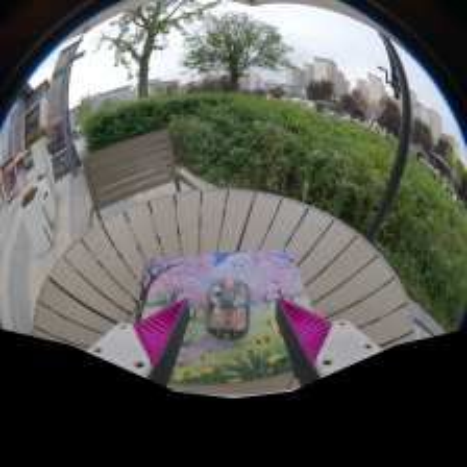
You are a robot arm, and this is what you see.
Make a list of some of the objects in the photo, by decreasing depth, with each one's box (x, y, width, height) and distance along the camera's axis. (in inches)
1. brown slatted chair: [83, 129, 115, 92], 31.7 in
2. colorful floral mouse pad: [142, 250, 171, 134], 7.7 in

